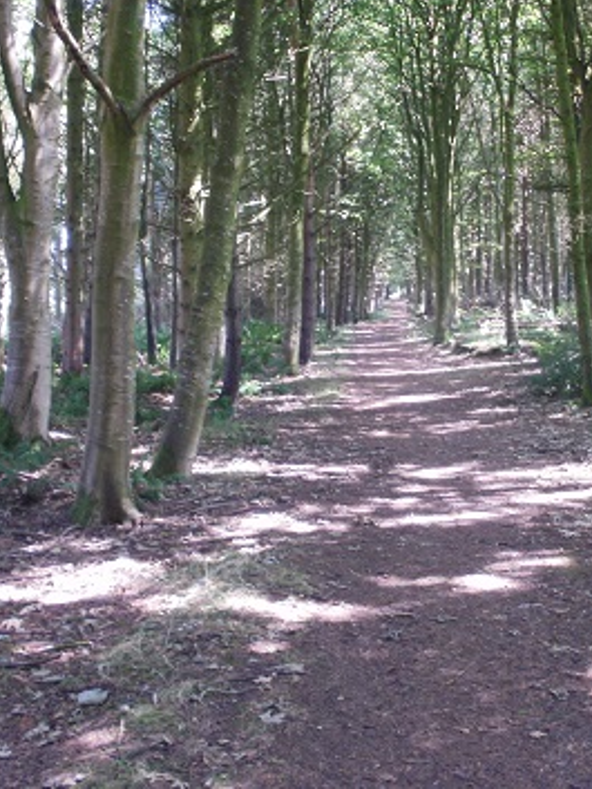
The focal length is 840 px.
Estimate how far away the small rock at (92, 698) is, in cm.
423.8
